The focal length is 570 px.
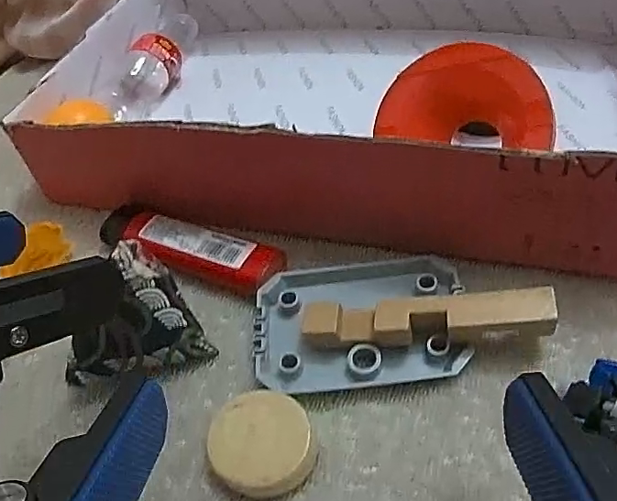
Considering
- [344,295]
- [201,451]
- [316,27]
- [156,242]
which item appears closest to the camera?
[201,451]

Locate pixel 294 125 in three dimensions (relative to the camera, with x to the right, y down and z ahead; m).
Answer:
(-0.006, -0.056, 0.249)

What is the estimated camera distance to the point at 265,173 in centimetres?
18.5

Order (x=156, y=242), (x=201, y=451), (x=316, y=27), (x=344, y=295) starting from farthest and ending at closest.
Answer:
1. (x=316, y=27)
2. (x=156, y=242)
3. (x=344, y=295)
4. (x=201, y=451)

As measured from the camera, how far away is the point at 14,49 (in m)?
0.386

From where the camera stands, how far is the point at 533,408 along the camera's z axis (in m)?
0.096

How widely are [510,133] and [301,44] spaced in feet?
0.514

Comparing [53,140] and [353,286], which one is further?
[53,140]

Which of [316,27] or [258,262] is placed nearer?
[258,262]

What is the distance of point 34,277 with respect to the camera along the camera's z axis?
0.124 metres

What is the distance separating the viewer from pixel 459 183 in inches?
6.31

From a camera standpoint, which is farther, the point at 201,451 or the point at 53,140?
the point at 53,140

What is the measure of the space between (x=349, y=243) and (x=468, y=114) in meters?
0.068

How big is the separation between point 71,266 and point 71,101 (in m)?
0.137

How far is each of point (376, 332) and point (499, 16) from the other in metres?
0.203

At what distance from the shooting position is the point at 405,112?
0.671 ft

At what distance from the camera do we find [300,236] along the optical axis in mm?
207

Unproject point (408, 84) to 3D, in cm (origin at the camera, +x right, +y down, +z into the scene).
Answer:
(3.7, -6.3, 20.4)

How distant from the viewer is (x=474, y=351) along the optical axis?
159 millimetres

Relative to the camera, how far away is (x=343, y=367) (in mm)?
166

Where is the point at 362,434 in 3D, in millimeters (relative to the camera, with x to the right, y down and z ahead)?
(15, 52, 154)

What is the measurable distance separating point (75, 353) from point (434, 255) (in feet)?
0.411

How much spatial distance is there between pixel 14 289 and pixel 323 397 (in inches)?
3.63
